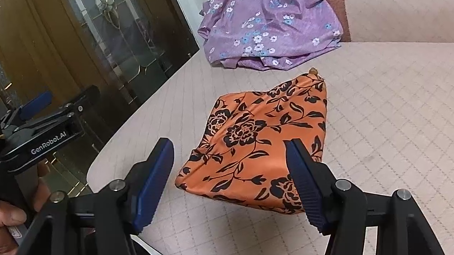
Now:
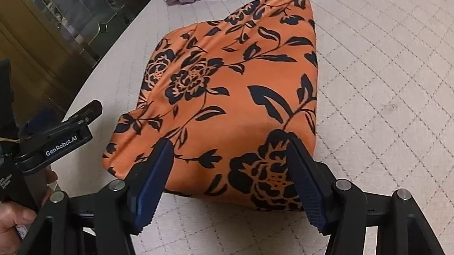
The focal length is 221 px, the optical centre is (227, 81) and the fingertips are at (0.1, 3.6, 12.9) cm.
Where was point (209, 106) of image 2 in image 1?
[258, 150]
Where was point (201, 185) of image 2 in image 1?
[252, 194]
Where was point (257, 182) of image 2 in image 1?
[286, 192]
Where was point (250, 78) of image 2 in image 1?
[284, 135]
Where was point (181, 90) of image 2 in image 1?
[236, 138]
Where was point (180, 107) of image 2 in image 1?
[236, 149]
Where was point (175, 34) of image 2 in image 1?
[229, 98]
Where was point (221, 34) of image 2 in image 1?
[263, 103]
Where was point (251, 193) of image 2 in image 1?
[283, 198]
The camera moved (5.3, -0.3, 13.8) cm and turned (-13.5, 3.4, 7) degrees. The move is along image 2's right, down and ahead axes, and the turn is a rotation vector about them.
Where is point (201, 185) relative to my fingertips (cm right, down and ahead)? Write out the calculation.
In image 1: (252, 194)
Lens distortion: too large to triangulate
Depth by eye ≈ 16.4 cm
Right of the camera ≈ -2.1 cm
Down from the camera ≈ 8.4 cm
Offset = (right, down, depth) − fingertips = (-2.1, 8.4, 16.4) − (0.1, 3.6, 12.9) = (-2.2, 4.8, 3.5) cm
Would closing now pinch that exact spot? no
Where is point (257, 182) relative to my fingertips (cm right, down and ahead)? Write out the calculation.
In image 1: (286, 192)
Lens distortion: too large to triangulate
Depth by eye ≈ 15.1 cm
Right of the camera ≈ 2.2 cm
Down from the camera ≈ 7.5 cm
Offset = (right, down, depth) − fingertips = (2.2, 7.5, 15.1) − (0.1, 3.6, 12.9) = (2.1, 3.9, 2.2) cm
Would closing now pinch that exact spot? no
